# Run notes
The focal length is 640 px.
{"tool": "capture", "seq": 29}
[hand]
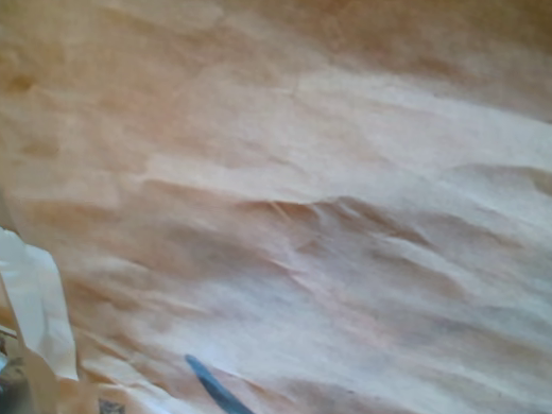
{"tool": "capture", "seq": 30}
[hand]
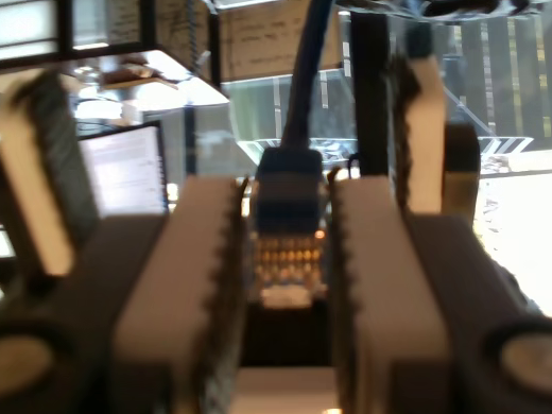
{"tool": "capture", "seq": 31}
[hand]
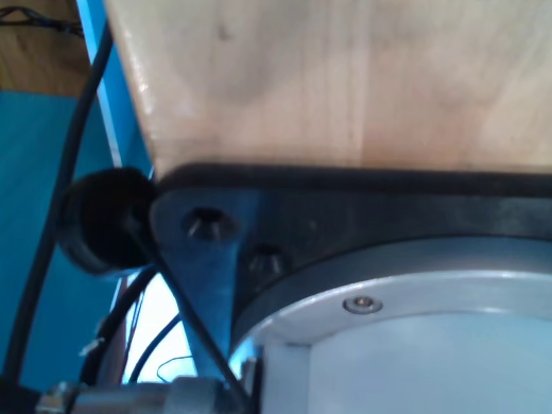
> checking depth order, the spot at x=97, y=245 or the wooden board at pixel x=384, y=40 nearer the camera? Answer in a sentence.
The wooden board at pixel x=384, y=40 is closest.
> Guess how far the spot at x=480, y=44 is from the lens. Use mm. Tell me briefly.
Depth: 105 millimetres.
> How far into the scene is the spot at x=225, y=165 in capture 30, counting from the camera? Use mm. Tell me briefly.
2642 millimetres from the camera.
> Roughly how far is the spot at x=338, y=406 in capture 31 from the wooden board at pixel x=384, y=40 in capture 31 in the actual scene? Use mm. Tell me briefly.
roughly 75 millimetres
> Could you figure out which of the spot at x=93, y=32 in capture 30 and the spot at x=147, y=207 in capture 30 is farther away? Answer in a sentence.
It's the spot at x=93, y=32 in capture 30.
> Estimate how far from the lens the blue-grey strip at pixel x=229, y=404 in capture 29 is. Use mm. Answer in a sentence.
It's 378 millimetres away.
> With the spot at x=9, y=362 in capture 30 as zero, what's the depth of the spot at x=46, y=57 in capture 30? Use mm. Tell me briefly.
About 1657 millimetres further away.
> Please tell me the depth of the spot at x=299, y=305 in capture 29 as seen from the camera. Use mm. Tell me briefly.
296 millimetres, roughly.
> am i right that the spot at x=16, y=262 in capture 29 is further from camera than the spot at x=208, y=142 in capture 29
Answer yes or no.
Yes
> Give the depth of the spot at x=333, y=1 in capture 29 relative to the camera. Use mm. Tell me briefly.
172 millimetres from the camera.
